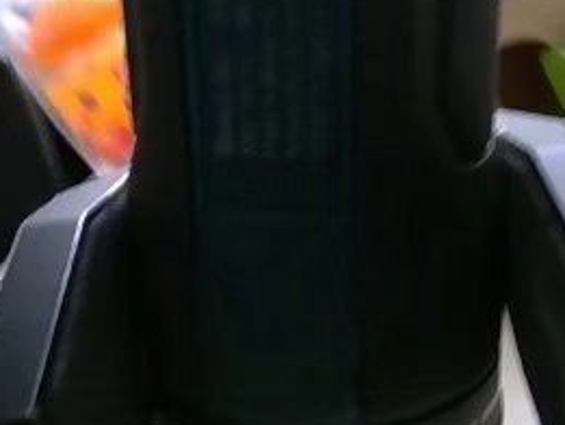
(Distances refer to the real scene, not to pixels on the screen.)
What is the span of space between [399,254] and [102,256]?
26mm

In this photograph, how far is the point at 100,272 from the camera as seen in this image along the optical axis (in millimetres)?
74

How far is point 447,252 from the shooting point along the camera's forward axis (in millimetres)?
75

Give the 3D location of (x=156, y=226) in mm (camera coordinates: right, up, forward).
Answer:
(-11, -1, 76)

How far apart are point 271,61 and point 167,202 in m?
0.016

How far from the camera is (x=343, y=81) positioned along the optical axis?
66 millimetres

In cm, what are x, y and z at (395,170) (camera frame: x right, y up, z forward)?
(0.9, 0.4, 7.0)

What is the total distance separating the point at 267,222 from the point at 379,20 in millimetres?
19

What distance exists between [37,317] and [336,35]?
32mm

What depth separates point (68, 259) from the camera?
0.073m

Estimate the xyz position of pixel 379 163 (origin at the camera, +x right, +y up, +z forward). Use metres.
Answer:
(0.008, 0.004, 0.069)

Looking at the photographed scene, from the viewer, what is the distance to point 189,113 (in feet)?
0.227

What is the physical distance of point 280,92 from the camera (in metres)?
0.067

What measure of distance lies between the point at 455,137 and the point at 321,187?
1.2cm

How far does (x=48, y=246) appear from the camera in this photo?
0.075 metres

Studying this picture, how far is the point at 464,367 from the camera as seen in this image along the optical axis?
0.081 metres

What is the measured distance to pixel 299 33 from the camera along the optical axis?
65 mm

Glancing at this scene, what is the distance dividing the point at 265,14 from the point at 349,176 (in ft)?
0.049
